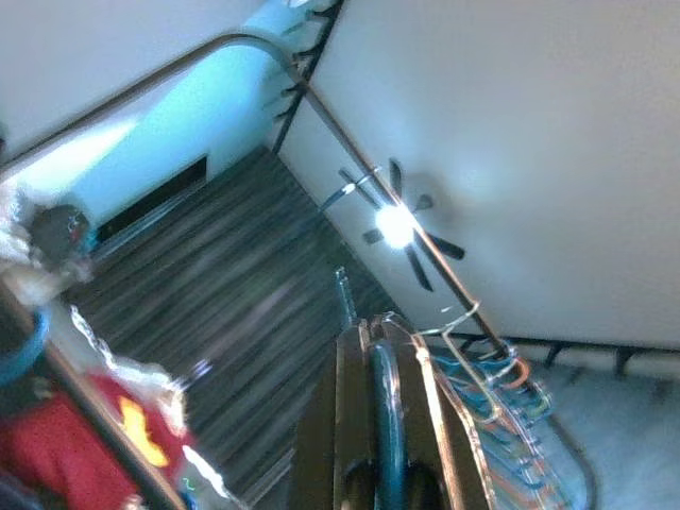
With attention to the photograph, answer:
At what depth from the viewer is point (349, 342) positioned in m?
0.095

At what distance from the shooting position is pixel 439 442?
0.227 ft

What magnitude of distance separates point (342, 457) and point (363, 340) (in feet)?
0.091

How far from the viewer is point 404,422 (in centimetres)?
7.2

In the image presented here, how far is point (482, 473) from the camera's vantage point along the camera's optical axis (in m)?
0.086

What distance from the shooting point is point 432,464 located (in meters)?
0.067

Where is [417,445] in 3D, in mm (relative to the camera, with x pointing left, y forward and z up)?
(-12, 70, -31)

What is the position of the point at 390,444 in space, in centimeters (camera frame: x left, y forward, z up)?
(-0.8, 7.0, -3.1)

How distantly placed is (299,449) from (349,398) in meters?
0.012

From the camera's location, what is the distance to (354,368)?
85 millimetres

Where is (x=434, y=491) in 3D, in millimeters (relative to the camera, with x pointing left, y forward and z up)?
(-14, 66, -37)

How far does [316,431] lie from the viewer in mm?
77

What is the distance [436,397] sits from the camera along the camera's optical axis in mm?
76

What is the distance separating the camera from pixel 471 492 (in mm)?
64
